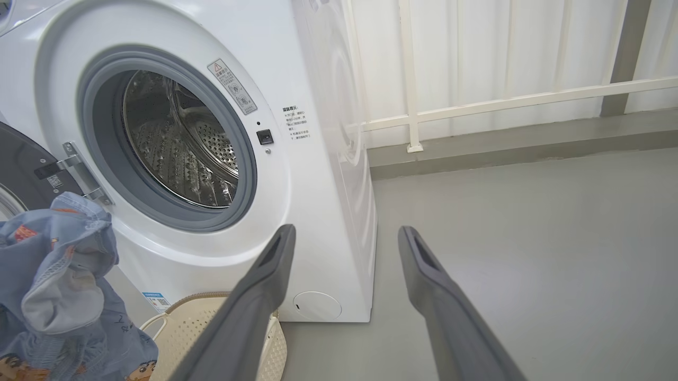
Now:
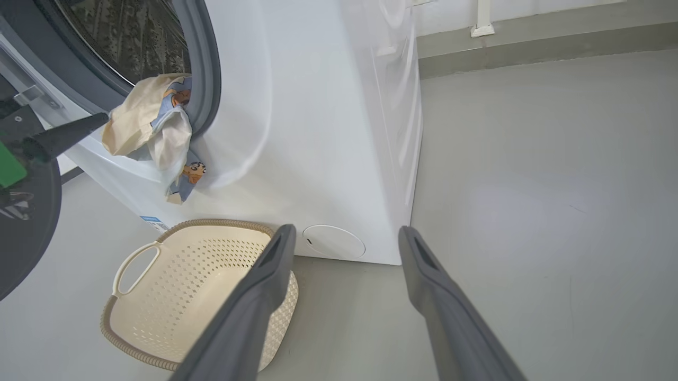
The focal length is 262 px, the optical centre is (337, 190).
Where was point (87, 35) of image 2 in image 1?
[146, 154]
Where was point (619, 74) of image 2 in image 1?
[507, 179]
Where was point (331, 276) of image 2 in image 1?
[314, 337]
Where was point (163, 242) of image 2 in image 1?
[170, 313]
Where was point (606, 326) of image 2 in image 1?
[505, 350]
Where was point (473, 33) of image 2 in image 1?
[408, 149]
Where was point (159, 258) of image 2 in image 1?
[164, 328]
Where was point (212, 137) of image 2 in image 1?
[239, 227]
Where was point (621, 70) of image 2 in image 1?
[508, 176]
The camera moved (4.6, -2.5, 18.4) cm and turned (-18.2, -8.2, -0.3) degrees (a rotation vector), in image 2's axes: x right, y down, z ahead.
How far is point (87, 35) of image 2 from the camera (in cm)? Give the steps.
Match in image 1: (146, 154)
Lens distortion: too large to triangulate
Depth ~ 37.4 cm
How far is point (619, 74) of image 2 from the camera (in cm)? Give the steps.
Match in image 1: (507, 179)
Lens distortion: too large to triangulate
Depth ~ 62.0 cm
